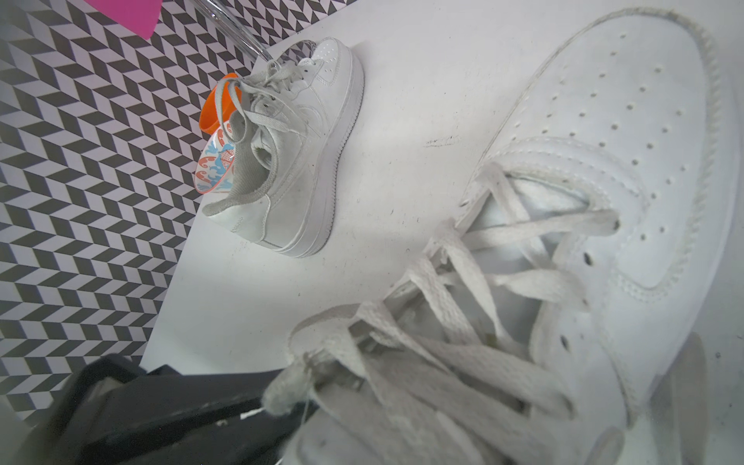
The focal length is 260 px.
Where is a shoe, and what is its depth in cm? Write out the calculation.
Position in the image: (293, 120)
Edges: (253, 242), (295, 64)
Apparent size = √((295 - 253)² + (242 - 64)²) = 183 px
Actual size ≈ 18.0 cm
Distance from the camera = focal length · actual size / apparent size = 260 · 18.0 / 183 = 25.6 cm
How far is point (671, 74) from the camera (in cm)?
10.2
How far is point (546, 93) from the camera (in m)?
0.12
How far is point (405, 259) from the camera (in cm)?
23.9
